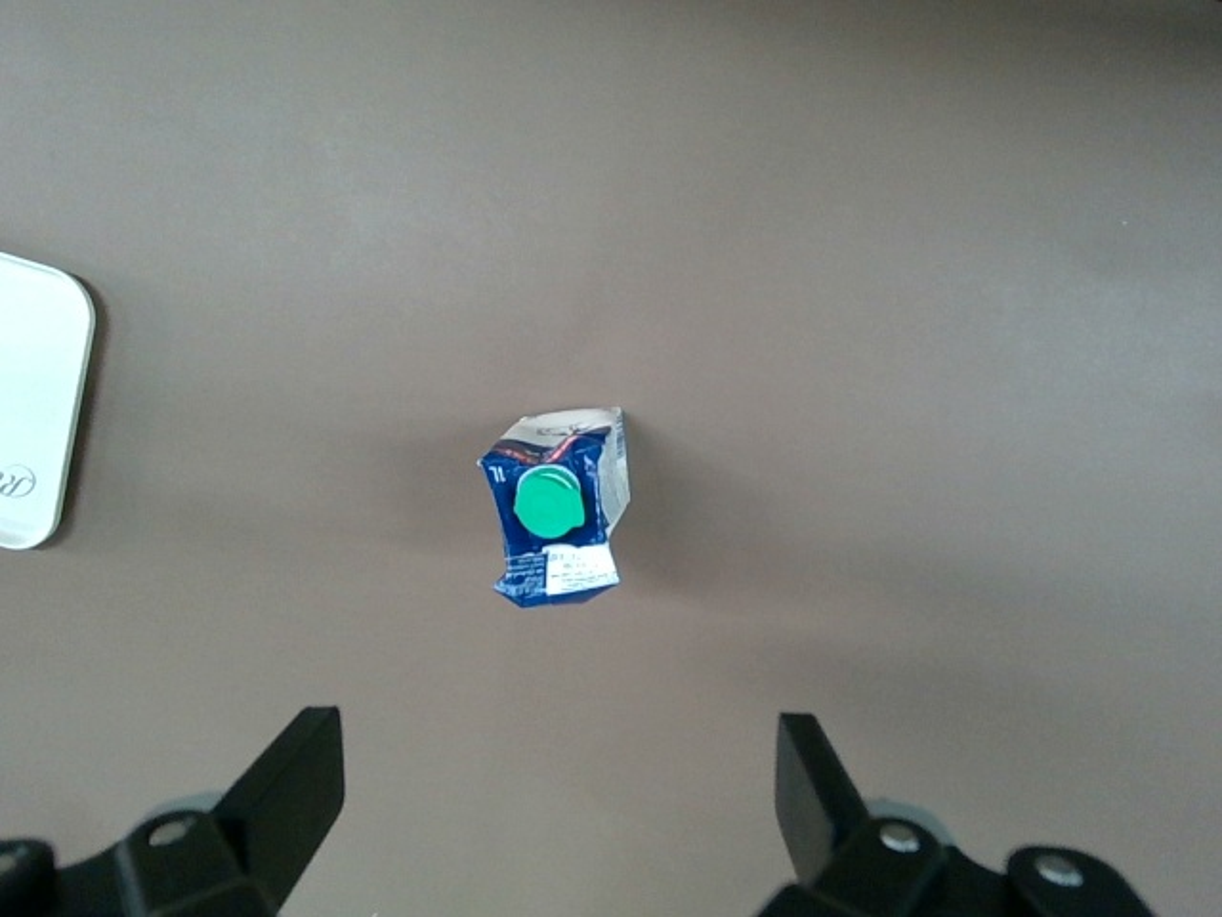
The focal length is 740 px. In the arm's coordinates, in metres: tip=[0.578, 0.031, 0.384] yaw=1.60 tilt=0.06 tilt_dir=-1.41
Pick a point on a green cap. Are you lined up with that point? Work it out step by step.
Green cap: pixel (548, 507)
Where the gripper would land: (623, 498)
Gap right in the image: about -0.030 m
Gap up in the image: about 0.016 m
Image right, in the arm's axes = (cos(yaw), sin(yaw)) = (cos(1.60), sin(1.60)) = (-0.029, 1.000)
Image up, in the arm's axes = (-sin(yaw), cos(yaw)) = (-1.000, -0.029)
Move = gap right * image right + gap up * image up = -0.030 * (-0.029, 1.000) + 0.016 * (-1.000, -0.029) = (-0.015, -0.030) m
Goal = tip + move = (0.578, 0.031) + (-0.015, -0.030) = (0.563, 0.001) m
Length of the move = sqrt((-0.015)^2 + (-0.030)^2) = 0.034 m
Lined up (within 0.02 m)? 0.034 >= 0.02, so no
